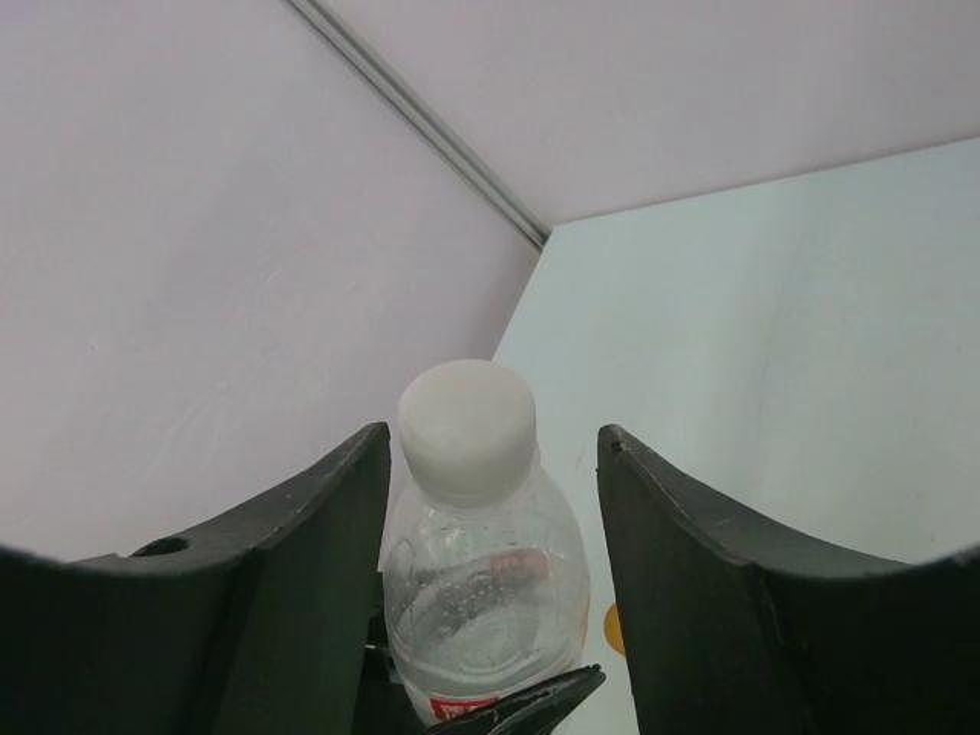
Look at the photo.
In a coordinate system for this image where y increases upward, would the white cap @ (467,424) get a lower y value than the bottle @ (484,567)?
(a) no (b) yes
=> a
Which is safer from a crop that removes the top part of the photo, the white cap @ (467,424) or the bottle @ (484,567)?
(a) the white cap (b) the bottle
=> b
